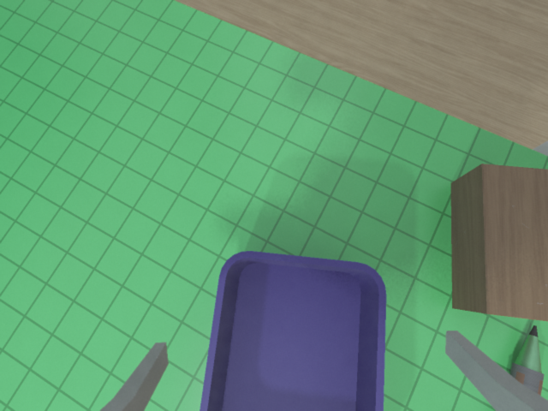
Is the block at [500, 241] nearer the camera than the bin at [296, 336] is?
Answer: yes
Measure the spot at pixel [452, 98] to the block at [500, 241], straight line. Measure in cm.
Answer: About 121.0cm apart.
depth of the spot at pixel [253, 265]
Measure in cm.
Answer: About 25.2cm from the camera.
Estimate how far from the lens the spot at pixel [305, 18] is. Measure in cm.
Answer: Around 132.9cm.
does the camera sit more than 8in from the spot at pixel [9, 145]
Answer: yes
